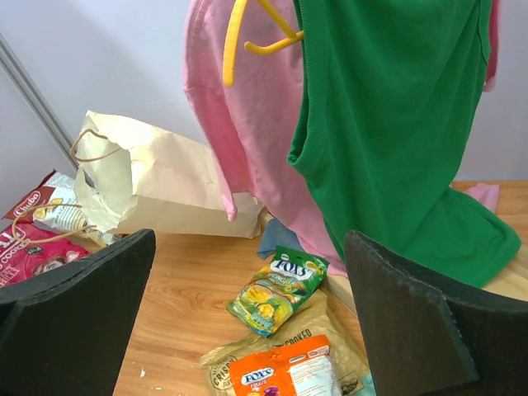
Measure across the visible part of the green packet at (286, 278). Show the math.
Actual span: about 15.1 cm
Opposite edges: (245, 323), (309, 254)
Span in pixels = sqrt((309 - 245)^2 + (323 - 254)^2) = 94 px
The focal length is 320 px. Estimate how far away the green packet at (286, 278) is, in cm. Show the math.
Depth = focal length * actual span / span in pixels = 320 * 15.1 / 94 = 51.4 cm
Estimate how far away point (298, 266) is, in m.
0.535
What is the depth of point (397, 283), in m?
0.093
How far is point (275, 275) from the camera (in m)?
0.543
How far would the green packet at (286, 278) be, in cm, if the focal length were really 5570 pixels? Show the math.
Depth = focal length * actual span / span in pixels = 5570 * 15.1 / 94 = 894.8 cm
